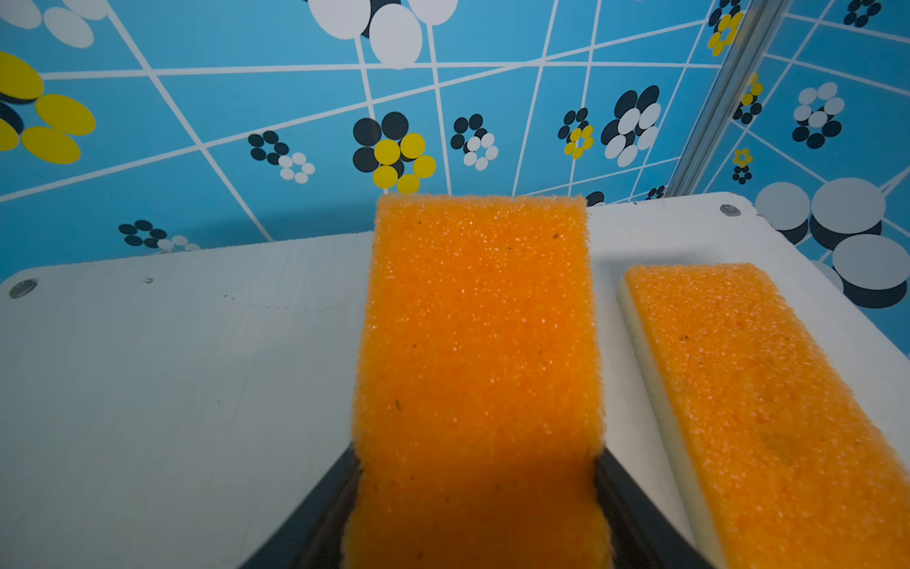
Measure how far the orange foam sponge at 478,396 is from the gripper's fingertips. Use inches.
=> 0.8
